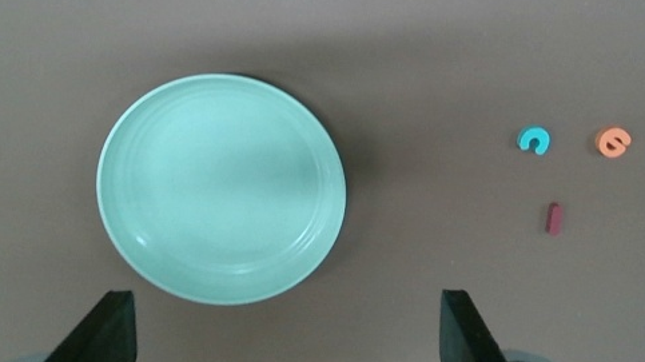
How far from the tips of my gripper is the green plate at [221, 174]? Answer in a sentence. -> The green plate sits 0.275 m from the gripper's fingertips.
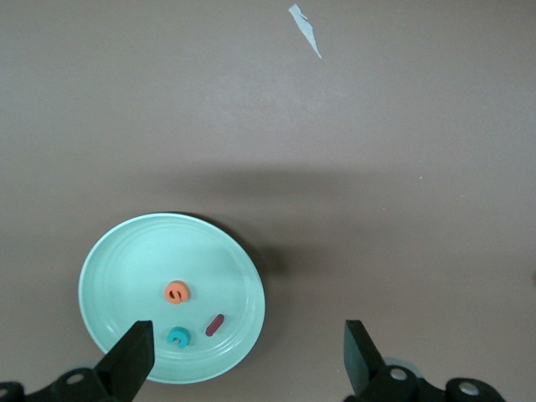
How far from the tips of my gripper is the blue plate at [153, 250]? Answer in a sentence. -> The blue plate sits 0.221 m from the gripper's fingertips.
